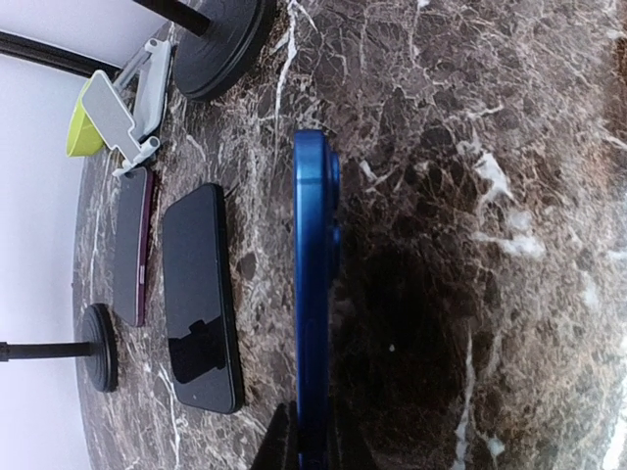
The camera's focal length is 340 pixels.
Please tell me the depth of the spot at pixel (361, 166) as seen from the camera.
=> Depth: 148 millimetres.
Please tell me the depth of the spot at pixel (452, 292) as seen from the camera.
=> Depth: 117 millimetres.
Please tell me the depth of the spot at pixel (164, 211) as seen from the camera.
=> Depth: 260 millimetres.
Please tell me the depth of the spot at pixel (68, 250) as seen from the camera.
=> Depth: 494 millimetres.
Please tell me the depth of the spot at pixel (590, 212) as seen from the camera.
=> Depth: 86 millimetres.
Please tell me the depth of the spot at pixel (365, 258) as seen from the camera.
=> Depth: 142 millimetres.
